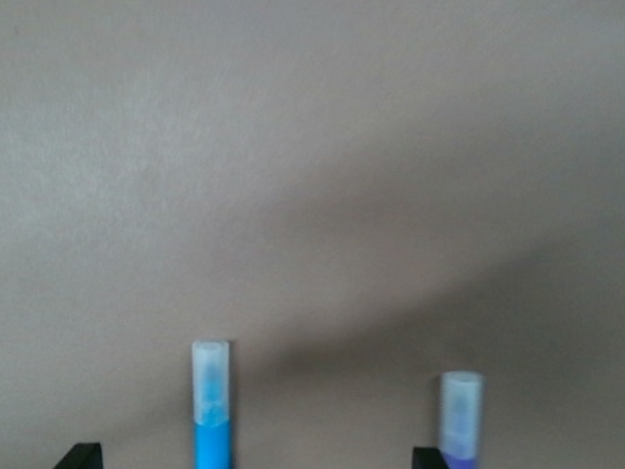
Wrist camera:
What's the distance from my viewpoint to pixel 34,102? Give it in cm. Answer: 21.7
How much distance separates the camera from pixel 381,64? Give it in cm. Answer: 21.6
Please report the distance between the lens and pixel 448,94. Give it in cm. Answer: 21.7
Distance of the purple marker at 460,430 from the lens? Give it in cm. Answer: 22.5
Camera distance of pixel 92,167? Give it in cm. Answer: 22.0
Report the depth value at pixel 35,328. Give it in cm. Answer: 22.8
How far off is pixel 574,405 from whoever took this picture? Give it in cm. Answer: 23.4
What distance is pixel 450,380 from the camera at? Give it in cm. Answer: 22.8
